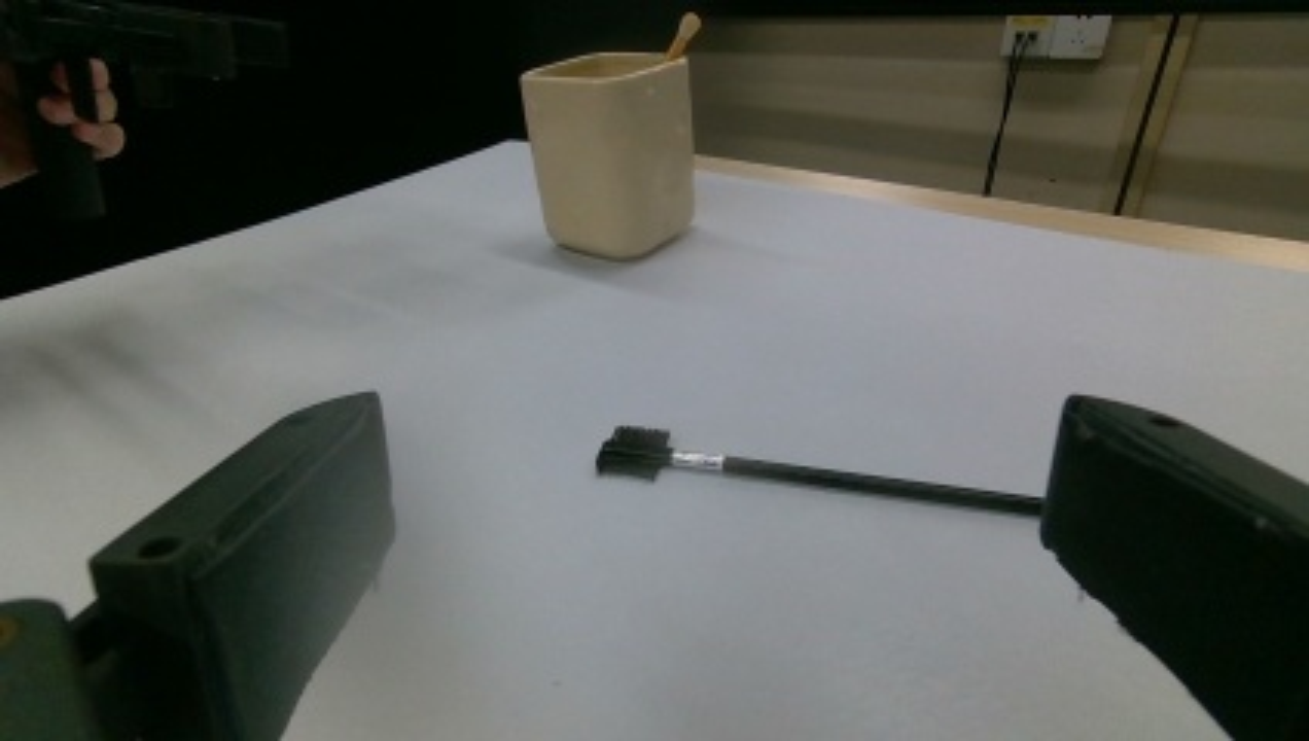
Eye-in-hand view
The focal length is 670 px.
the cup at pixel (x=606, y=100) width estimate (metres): 0.098
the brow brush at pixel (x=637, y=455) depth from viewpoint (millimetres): 263
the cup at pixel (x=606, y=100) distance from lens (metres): 0.366
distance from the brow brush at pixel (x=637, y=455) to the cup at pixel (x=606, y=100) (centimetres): 20.9
